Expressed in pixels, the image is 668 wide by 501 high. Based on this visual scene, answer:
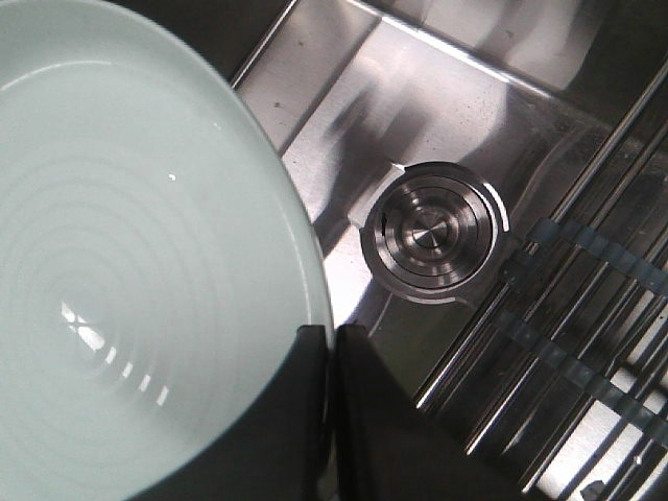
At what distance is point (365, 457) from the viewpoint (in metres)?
0.067

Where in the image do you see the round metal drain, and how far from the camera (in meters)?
(436, 231), 0.445 meters

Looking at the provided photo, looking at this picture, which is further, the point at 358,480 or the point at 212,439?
the point at 212,439

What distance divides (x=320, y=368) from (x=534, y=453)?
0.306 metres

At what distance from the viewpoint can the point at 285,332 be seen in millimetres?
136

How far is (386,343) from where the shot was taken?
1.434 ft

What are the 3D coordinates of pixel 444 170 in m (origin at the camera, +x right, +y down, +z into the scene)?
(0.097, -0.054, 0.458)

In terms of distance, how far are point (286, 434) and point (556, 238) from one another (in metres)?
0.307

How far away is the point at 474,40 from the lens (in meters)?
0.456

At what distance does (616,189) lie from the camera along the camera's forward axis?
0.330 metres

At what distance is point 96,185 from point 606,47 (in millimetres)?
348

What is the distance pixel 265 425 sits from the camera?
7.5cm

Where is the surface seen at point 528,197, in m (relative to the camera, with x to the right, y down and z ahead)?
(0.165, -0.029, 0.441)

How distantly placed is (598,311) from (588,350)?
0.98 inches

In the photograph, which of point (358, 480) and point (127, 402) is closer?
point (358, 480)

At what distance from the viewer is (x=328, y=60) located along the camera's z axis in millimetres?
505

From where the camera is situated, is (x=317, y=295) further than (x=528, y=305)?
No

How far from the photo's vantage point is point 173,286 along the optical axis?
0.480ft
